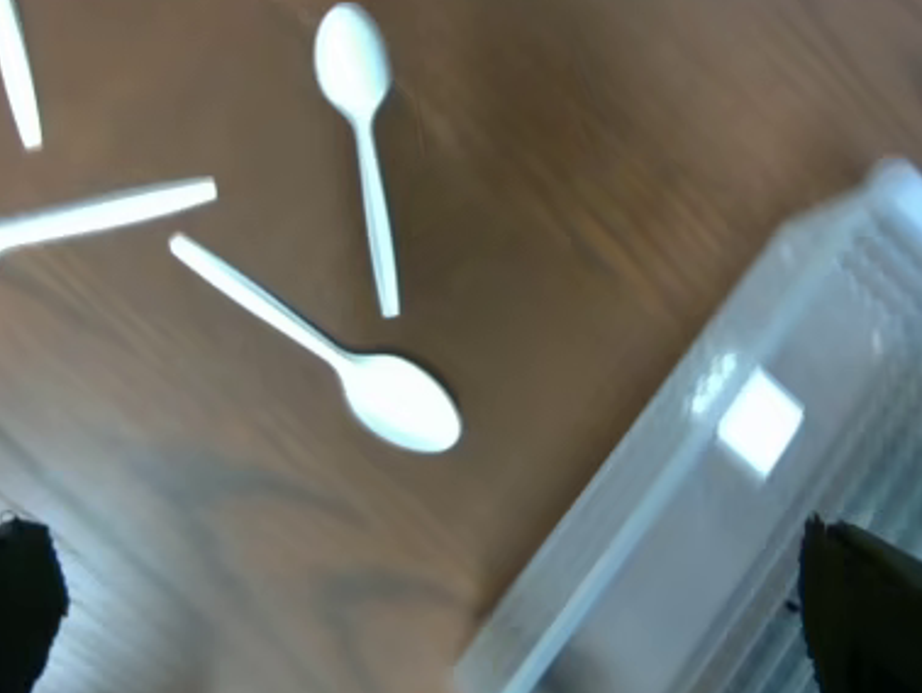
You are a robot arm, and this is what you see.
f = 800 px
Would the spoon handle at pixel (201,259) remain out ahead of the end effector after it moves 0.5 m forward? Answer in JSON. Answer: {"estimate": false}
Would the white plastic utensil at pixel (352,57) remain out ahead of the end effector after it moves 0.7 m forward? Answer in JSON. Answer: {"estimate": false}
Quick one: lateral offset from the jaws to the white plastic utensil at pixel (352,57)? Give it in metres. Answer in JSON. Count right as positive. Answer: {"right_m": -0.036}
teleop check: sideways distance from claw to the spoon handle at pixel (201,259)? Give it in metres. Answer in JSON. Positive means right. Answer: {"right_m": -0.107}
